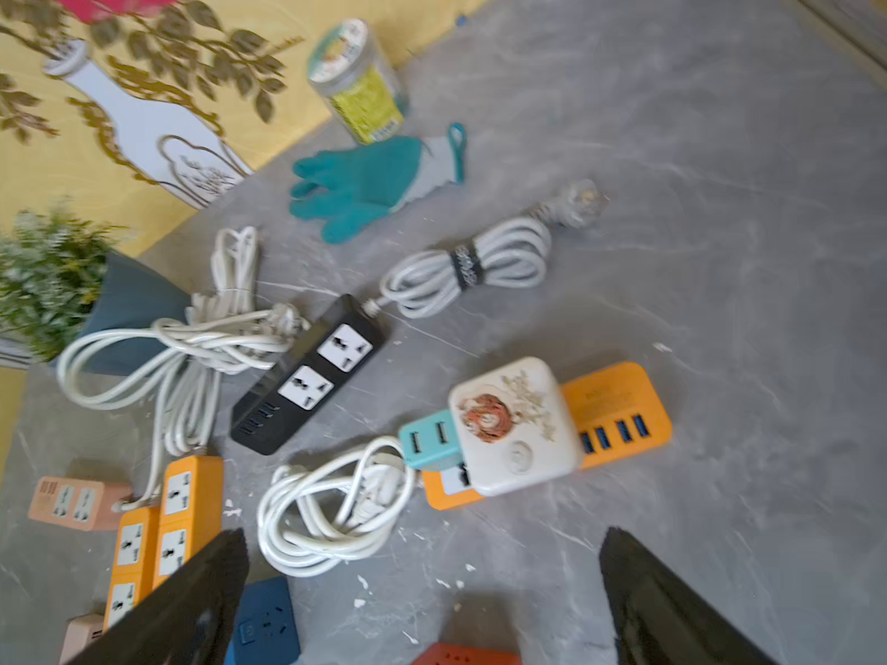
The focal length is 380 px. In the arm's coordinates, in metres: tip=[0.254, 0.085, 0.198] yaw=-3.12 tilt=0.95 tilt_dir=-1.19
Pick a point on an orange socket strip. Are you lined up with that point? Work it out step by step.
Orange socket strip: pixel (617, 415)
Spot straight below the gripper: (541, 524)
Gap right in the picture ≈ 0.057 m
Gap up in the picture ≈ 0.059 m
Picture right, in the arm's axes = (cos(yaw), sin(yaw)) = (cos(-3.12), sin(-3.12)) = (-1.000, -0.022)
Picture up, in the arm's axes = (-sin(yaw), cos(yaw)) = (0.022, -1.000)
Move = gap right * picture right + gap up * picture up = 0.057 * (-1.000, -0.022) + 0.059 * (0.022, -1.000) = (-0.056, -0.060) m
New position = tip + move = (0.254, 0.085) + (-0.056, -0.060) = (0.198, 0.025) m
Length of the move = sqrt((-0.056)^2 + (-0.060)^2) = 0.082 m
Lined up (within 0.02 m)? 0.082 >= 0.02, so no
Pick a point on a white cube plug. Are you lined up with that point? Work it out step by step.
White cube plug: pixel (512, 427)
Spot straight below the gripper: (541, 524)
Gap right in the picture ≈ 0.004 m
Gap up in the picture ≈ 0.047 m
Picture right, in the arm's axes = (cos(yaw), sin(yaw)) = (cos(-3.12), sin(-3.12)) = (-1.000, -0.022)
Picture up, in the arm's axes = (-sin(yaw), cos(yaw)) = (0.022, -1.000)
Move = gap right * picture right + gap up * picture up = 0.004 * (-1.000, -0.022) + 0.047 * (0.022, -1.000) = (-0.003, -0.047) m
New position = tip + move = (0.254, 0.085) + (-0.003, -0.047) = (0.251, 0.038) m
Length of the move = sqrt((-0.003)^2 + (-0.047)^2) = 0.047 m
Lined up (within 0.02 m)? 0.047 >= 0.02, so no
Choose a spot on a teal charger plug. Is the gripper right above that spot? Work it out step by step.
Teal charger plug: pixel (428, 442)
Spot straight below the gripper: (541, 524)
Gap right in the picture ≈ -0.050 m
Gap up in the picture ≈ 0.044 m
Picture right, in the arm's axes = (cos(yaw), sin(yaw)) = (cos(-3.12), sin(-3.12)) = (-1.000, -0.022)
Picture up, in the arm's axes = (-sin(yaw), cos(yaw)) = (0.022, -1.000)
Move = gap right * picture right + gap up * picture up = -0.050 * (-1.000, -0.022) + 0.044 * (0.022, -1.000) = (0.051, -0.043) m
New position = tip + move = (0.254, 0.085) + (0.051, -0.043) = (0.305, 0.042) m
Length of the move = sqrt(0.051^2 + (-0.043)^2) = 0.067 m
Lined up (within 0.02 m)? 0.067 >= 0.02, so no
